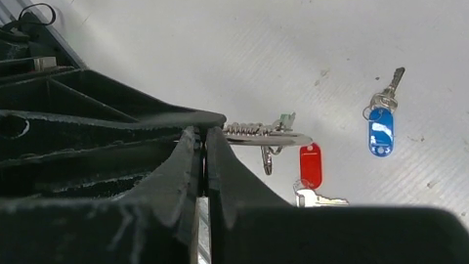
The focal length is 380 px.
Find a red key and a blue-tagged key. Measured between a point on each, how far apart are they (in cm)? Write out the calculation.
Red key: pixel (310, 153), depth: about 40.9 cm
Blue-tagged key: pixel (379, 111), depth: about 38.5 cm
Difference in the image plane: about 7.9 cm
Depth difference = 40.9 - 38.5 = 2.4 cm
Straight-line distance = sqrt(difference in the image plane^2 + depth difference^2) = sqrt(7.9^2 + 2.4^2) = 8.3 cm
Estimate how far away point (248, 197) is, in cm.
8.1
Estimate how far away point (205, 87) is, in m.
0.46
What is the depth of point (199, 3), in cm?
47.8
